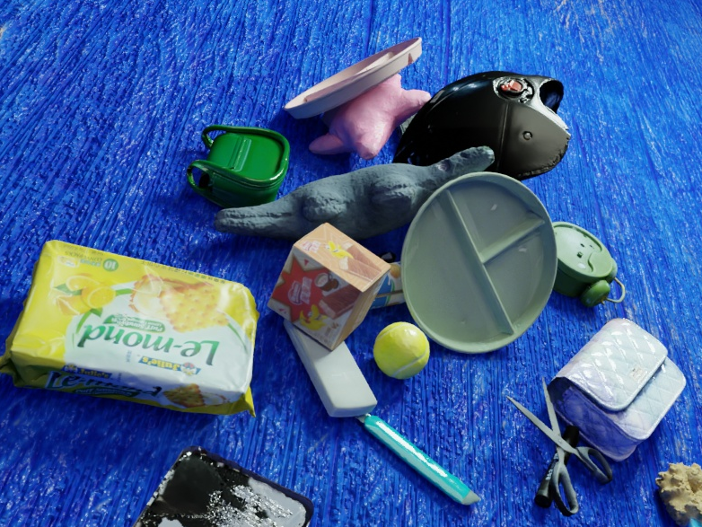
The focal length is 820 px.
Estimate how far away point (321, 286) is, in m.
0.90
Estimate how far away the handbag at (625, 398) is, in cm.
106.9
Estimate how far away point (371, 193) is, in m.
1.00
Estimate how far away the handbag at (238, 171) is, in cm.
107.2
